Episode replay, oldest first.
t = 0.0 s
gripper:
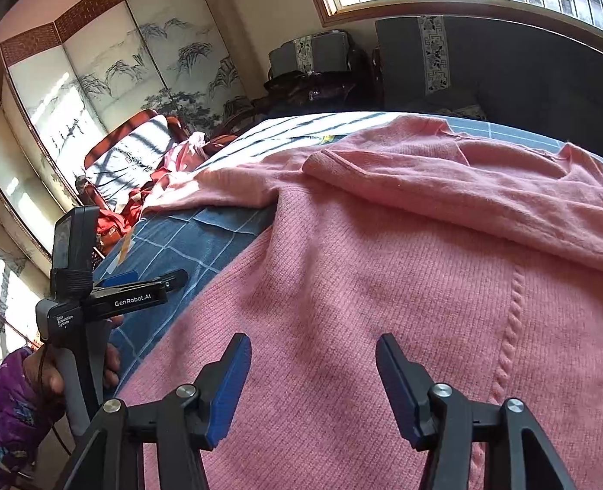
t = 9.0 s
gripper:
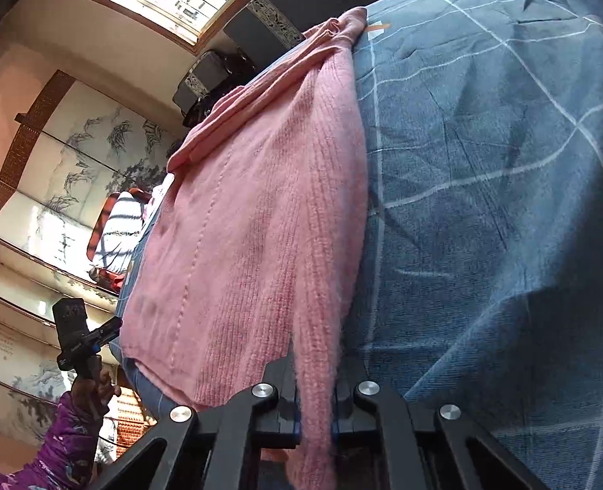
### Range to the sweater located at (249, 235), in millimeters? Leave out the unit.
207

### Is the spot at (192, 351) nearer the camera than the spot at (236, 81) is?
yes

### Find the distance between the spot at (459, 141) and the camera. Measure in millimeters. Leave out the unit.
119

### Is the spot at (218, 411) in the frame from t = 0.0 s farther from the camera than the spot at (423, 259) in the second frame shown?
no

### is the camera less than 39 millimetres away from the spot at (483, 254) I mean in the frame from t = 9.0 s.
no

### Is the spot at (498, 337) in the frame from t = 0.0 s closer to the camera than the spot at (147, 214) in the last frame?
yes

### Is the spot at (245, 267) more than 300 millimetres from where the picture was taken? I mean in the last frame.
no

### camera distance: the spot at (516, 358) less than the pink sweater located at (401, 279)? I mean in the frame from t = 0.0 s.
yes

